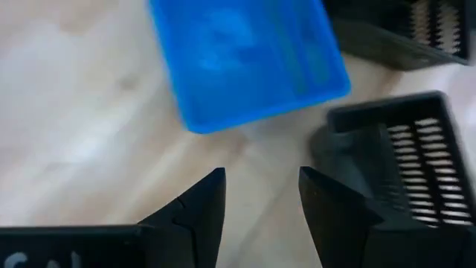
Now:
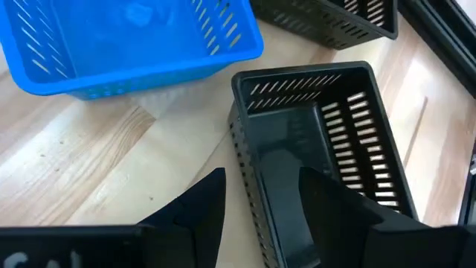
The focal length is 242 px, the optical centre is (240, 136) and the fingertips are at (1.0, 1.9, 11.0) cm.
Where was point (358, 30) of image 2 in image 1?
[428, 57]
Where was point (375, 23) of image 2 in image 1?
[448, 51]
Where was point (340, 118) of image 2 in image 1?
[409, 140]
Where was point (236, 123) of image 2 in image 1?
[321, 145]
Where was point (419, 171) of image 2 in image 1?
out of view
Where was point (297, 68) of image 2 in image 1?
[380, 101]
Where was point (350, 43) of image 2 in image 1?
[419, 66]
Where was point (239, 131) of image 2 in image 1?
[322, 152]
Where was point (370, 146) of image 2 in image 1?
[441, 168]
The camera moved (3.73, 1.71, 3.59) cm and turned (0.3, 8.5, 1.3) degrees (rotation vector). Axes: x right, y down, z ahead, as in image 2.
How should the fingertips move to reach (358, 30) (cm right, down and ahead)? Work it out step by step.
Same point in image 1: (428, 57)
Lens distortion: small
Corrected for the turn = (428, 57) rotated by (-0.3, -8.5, -1.3) degrees = (374, 62)
Parallax in y = 62 - 30 = 32 px
Pixels from centre = 62 - 136 = -74 px
Depth = (focal length · move down - pixels from centre · move ahead) / parallax = (242 · 1.71 - (-74) · 3.59) / 32 = (413.82 - (-265.66)) / 32 = 679.48 / 32 = 21.2 cm
Right of the camera ≈ 10.5 cm
Down from the camera ≈ -9.4 cm
From the fingertips = (right, down, depth) - fingertips = (10.5, -9.4, 21.2) - (1.0, 1.9, 11.0) = (9.5, -11.3, 10.2) cm
Is that point where the fingertips would close? no
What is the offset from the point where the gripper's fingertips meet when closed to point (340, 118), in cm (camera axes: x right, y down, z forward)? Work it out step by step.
Same point in image 1: (409, 140)
Lens distortion: small, but the parallax is too slight for a reliable depth
Estimated depth ≈ 21.2 cm
Right of the camera = (x - centre x) · depth / focal length = (340 - 240) · 21.2 / 242 = 8.8 cm
Down from the camera = (y - centre y) · depth / focal length = (118 - 136) · 21.2 / 242 = -1.6 cm
From the fingertips = (right, down, depth) - fingertips = (8.8, -1.6, 21.2) - (1.0, 1.9, 11.0) = (7.8, -3.5, 10.2) cm
Is that point where the fingertips would close? no
